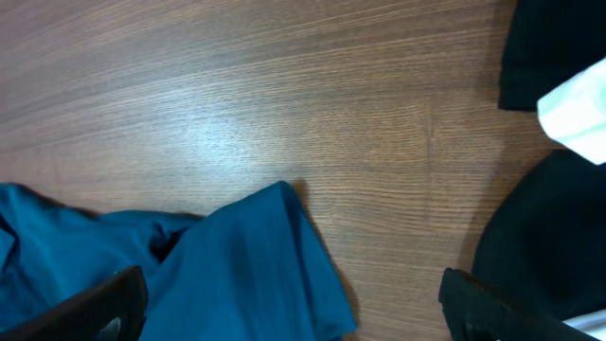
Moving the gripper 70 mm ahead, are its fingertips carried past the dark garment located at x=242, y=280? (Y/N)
N
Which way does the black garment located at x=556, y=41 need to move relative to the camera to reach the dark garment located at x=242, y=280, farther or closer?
farther
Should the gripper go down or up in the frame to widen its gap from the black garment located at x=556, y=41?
down
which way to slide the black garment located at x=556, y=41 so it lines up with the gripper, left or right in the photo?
left
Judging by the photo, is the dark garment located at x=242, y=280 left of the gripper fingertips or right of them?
left
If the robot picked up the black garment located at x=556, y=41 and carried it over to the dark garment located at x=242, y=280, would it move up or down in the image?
down
